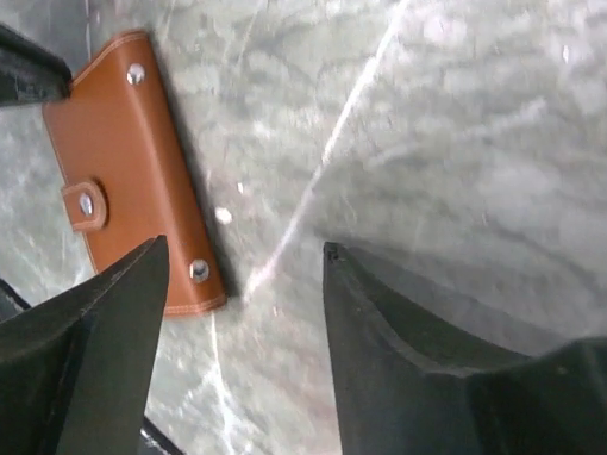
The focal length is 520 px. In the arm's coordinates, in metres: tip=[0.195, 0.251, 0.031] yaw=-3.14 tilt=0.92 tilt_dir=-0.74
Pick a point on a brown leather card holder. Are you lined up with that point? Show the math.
Brown leather card holder: pixel (129, 188)
Where the gripper would land, going straight down: (291, 230)
Gap right in the picture ≈ -0.069 m
Gap up in the picture ≈ 0.002 m
Picture right, in the arm's axes = (cos(yaw), sin(yaw)) = (cos(-3.14), sin(-3.14)) = (-1.000, -0.002)
Picture up, in the arm's axes = (-sin(yaw), cos(yaw)) = (0.002, -1.000)
Move = gap right * picture right + gap up * picture up = -0.069 * (-1.000, -0.002) + 0.002 * (0.002, -1.000) = (0.069, -0.002) m
Target = tip + move = (0.195, 0.251) + (0.069, -0.002) = (0.264, 0.249) m
Length of the move = sqrt(0.069^2 + (-0.002)^2) = 0.069 m
Lined up (within 0.02 m)? 0.069 >= 0.02, so no
